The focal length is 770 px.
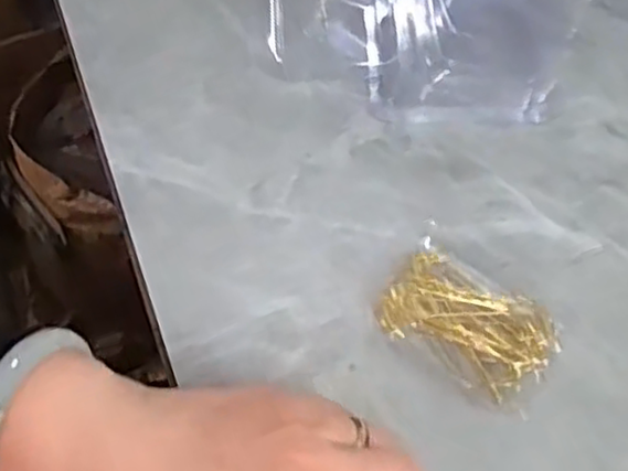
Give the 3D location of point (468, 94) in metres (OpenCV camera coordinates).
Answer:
(0.078, -0.072, 0.396)

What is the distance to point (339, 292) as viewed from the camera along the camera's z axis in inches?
13.82

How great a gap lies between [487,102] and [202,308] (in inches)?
6.97

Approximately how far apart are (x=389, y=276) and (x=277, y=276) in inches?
2.00

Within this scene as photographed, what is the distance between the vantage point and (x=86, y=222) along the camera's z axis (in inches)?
28.05

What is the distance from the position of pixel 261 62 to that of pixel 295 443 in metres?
0.210

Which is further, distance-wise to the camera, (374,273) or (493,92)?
(493,92)

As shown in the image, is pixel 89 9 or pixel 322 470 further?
pixel 89 9

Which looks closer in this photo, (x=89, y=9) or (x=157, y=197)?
(x=157, y=197)

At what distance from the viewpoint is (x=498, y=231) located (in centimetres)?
37.0

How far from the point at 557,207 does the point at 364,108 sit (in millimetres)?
106

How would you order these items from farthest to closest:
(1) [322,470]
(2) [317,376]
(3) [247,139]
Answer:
(3) [247,139] > (2) [317,376] > (1) [322,470]

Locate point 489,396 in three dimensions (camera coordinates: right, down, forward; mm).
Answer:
(73, 67, 331)

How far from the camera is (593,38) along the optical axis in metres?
0.409

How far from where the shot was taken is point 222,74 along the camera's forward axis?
0.395 m

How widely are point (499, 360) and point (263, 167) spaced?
5.49 inches

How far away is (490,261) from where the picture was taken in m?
0.365

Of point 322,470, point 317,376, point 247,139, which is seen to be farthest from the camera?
point 247,139

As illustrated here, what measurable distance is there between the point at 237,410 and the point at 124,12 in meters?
0.235

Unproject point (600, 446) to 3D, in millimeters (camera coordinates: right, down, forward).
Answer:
(119, 87, 331)

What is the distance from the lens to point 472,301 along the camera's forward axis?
0.345 m

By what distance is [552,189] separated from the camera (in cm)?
37.9

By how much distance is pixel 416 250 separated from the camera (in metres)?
0.360
